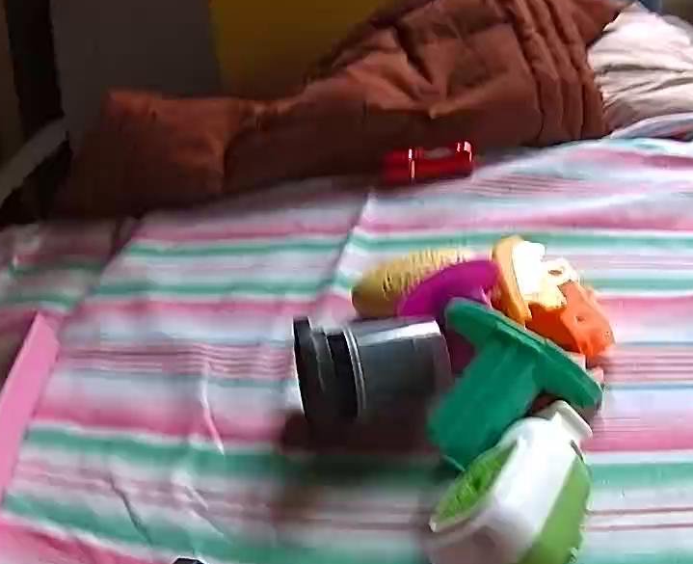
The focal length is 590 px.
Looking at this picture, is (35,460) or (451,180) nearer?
(35,460)

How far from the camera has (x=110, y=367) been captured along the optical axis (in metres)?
0.345

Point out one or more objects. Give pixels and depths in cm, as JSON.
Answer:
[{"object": "grey cylinder", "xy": [365, 365], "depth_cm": 24.7}, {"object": "brown quilt", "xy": [431, 70], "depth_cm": 49.8}, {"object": "red toy car", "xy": [428, 162], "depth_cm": 44.0}]

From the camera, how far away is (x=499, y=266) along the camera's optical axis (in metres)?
0.301

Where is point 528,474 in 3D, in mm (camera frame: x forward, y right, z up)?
(174, 57, -61)

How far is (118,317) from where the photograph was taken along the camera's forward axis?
0.387 metres

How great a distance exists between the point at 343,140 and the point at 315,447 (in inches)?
10.85

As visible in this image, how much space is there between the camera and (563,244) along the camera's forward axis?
35.6cm

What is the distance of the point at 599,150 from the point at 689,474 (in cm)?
30.8

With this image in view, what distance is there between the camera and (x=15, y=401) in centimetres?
31.2

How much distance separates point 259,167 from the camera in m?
0.480

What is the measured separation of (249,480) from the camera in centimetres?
25.7

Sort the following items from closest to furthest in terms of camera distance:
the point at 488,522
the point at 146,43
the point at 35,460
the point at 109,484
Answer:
1. the point at 488,522
2. the point at 109,484
3. the point at 35,460
4. the point at 146,43

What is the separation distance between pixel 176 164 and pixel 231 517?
328 millimetres

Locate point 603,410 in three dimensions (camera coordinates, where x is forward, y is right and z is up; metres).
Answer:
(0.248, 0.117, -0.057)

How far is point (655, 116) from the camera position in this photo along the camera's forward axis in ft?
1.614

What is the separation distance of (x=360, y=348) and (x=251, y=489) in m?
0.081

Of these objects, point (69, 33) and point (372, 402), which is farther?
point (69, 33)
